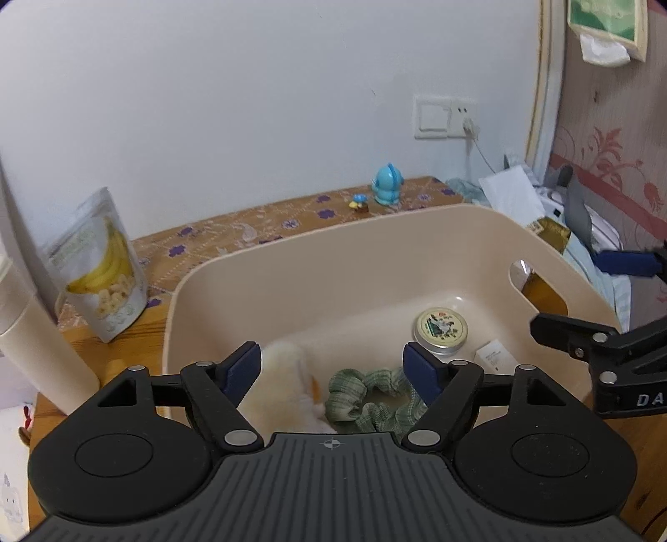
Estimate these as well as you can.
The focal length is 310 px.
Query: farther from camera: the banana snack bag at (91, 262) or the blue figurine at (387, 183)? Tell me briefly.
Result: The blue figurine, by depth.
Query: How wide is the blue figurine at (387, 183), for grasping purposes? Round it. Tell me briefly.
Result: Looks like 5 centimetres.
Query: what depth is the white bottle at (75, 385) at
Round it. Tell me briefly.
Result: I'd say 22 centimetres.
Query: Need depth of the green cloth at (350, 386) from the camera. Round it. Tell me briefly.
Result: About 24 centimetres.
